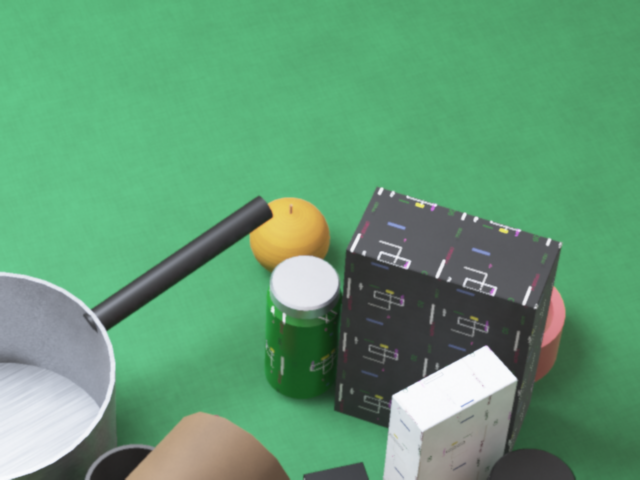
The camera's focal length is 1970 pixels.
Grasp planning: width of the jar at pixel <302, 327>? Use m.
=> 0.06 m
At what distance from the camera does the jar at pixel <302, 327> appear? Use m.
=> 1.56 m
